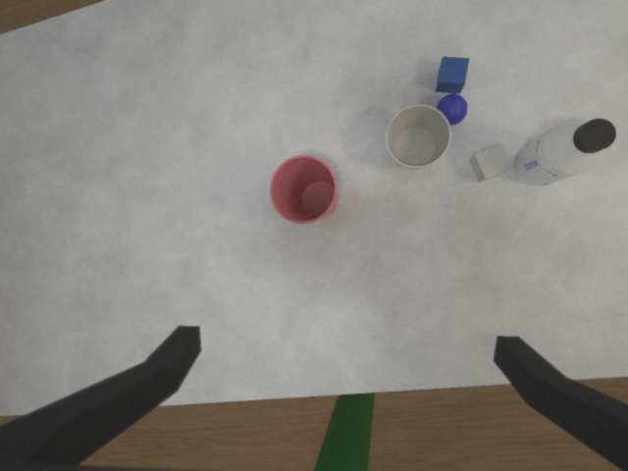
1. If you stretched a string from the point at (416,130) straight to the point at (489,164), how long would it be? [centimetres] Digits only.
11
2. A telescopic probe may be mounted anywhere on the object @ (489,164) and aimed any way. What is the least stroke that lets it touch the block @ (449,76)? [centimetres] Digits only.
9
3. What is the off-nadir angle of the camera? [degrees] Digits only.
12
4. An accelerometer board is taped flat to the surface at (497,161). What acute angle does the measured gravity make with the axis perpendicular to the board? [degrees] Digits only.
0
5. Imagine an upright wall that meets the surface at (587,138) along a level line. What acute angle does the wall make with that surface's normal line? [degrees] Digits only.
1
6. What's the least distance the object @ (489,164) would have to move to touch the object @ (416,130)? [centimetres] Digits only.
4
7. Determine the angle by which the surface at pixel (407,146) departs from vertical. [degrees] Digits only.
90
